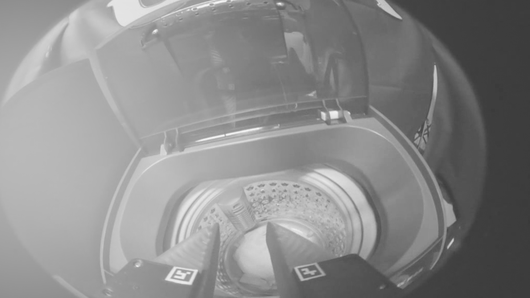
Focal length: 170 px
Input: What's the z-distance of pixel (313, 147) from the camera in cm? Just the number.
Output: 22.0
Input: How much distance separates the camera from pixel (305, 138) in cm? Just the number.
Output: 20.9
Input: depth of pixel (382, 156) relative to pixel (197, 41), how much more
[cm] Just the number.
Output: 3.1
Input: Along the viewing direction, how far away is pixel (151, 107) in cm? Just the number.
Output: 18.5
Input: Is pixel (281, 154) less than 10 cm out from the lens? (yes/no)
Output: No
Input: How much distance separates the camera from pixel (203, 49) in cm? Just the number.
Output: 15.1
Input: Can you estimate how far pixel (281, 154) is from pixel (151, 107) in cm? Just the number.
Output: 19.5
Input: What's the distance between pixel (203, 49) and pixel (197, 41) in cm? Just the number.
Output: 1.4
